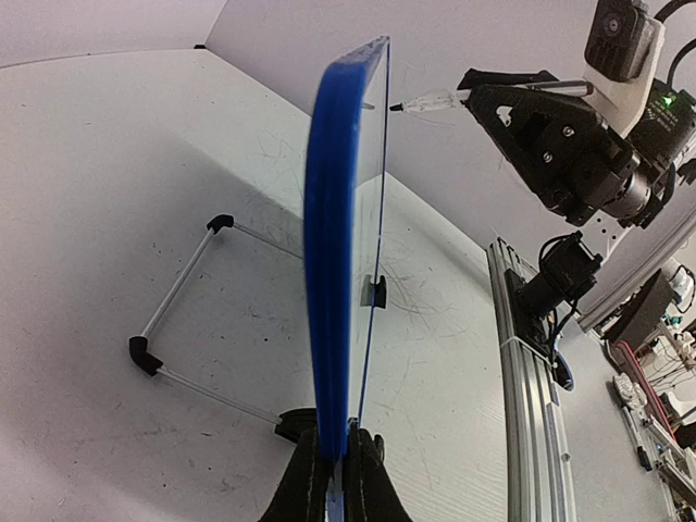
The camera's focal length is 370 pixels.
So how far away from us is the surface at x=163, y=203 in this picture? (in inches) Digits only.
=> 11.8
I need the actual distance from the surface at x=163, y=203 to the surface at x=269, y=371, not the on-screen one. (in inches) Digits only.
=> 6.8
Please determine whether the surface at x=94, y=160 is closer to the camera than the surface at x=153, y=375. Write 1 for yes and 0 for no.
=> 0
